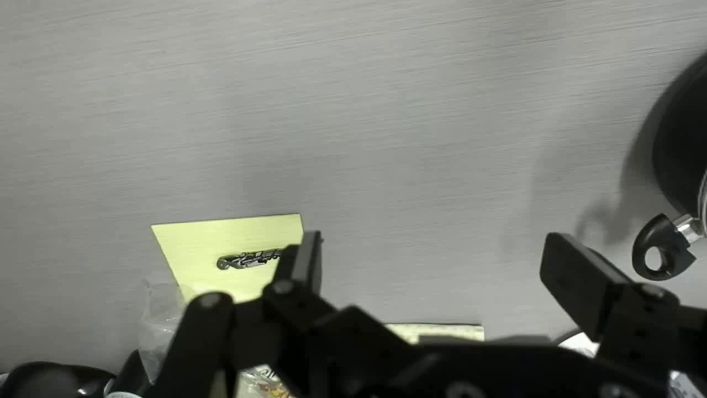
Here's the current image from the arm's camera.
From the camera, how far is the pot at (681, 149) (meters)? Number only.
0.415

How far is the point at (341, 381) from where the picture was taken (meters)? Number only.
0.096

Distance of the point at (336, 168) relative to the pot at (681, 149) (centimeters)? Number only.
37.4

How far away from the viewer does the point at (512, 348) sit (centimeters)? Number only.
9.6

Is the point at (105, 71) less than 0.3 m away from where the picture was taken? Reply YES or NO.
NO.

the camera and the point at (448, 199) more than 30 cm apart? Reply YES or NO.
YES.

